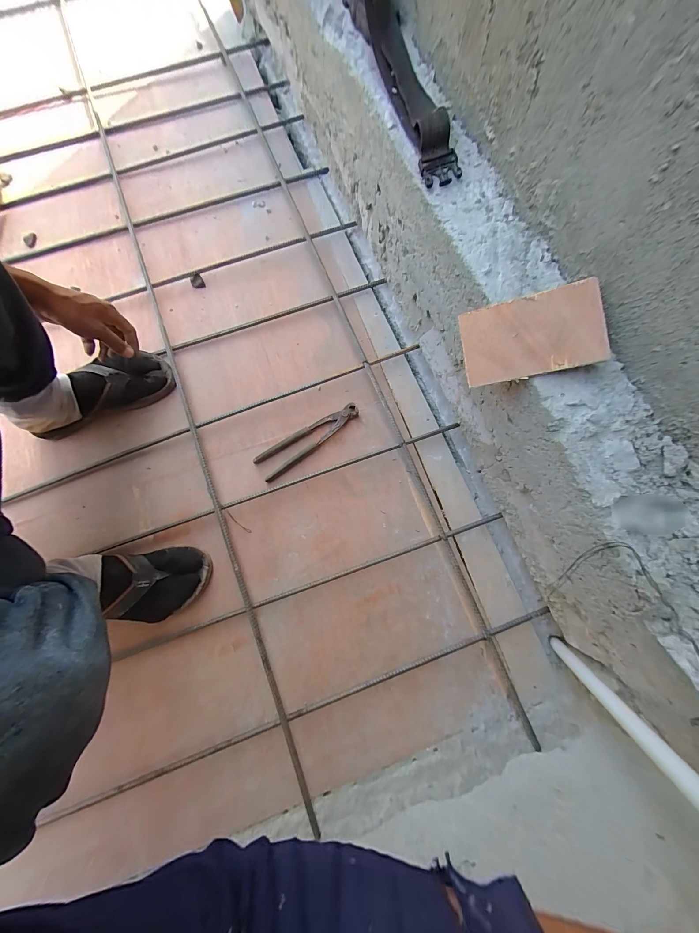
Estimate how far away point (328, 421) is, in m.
0.58
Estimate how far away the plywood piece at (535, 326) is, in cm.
32.2
